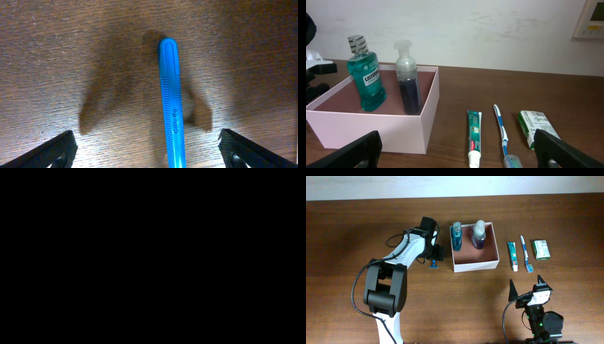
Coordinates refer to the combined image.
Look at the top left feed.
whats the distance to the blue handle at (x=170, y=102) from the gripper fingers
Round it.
Estimated at 0.03 metres.
